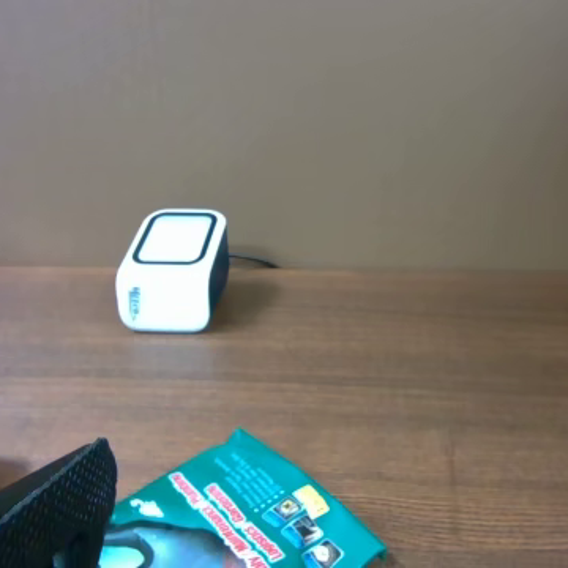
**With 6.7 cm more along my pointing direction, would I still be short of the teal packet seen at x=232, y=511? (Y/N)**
Y

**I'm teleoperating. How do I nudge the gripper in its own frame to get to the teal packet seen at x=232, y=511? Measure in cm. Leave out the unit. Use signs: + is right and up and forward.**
[-7.3, -16.2, 13.2]

